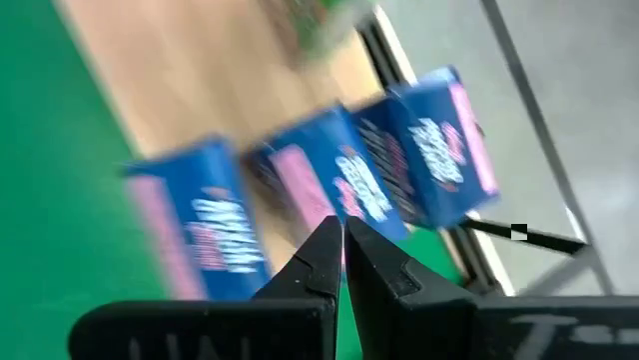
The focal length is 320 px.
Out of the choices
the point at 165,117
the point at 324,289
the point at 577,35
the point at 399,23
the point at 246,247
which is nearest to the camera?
the point at 324,289

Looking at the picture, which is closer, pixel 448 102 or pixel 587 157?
pixel 448 102

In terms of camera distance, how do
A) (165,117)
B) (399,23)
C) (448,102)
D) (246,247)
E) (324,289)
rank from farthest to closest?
(399,23), (165,117), (448,102), (246,247), (324,289)

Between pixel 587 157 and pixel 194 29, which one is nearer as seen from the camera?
pixel 194 29

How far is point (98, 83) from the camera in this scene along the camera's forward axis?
0.258m

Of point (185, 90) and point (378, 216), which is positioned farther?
point (185, 90)

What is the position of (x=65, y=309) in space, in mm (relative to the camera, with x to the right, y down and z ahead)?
(-200, 102, 256)

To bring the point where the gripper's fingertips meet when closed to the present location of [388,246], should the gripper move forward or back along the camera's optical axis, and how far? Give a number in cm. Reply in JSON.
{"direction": "back", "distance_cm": 2.7}

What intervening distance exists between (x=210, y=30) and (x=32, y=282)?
0.774ft

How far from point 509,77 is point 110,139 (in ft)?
5.167

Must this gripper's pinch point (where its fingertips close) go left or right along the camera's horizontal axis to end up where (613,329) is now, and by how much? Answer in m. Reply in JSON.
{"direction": "right", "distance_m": 0.022}

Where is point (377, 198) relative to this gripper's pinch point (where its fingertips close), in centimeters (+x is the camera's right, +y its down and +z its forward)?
(1.7, -1.0, 3.8)

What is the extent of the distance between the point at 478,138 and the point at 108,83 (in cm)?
23.7

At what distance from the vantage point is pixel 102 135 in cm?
26.0

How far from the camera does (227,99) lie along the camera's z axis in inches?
9.63

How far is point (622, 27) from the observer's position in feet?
5.186

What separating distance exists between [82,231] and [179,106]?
0.130 meters

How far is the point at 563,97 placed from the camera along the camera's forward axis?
1.491m

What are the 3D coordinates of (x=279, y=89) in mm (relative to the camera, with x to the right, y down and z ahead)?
(-30, -71, 255)

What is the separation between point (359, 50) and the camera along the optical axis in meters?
0.274

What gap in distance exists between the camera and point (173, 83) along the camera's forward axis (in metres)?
0.234

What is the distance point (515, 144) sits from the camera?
1.419 meters

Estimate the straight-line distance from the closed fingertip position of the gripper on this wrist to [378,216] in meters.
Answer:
0.041

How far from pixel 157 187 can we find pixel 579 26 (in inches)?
79.74

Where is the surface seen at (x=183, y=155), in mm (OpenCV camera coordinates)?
(-50, -9, 121)

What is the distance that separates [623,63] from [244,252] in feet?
7.208

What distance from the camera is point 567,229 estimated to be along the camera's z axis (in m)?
1.512
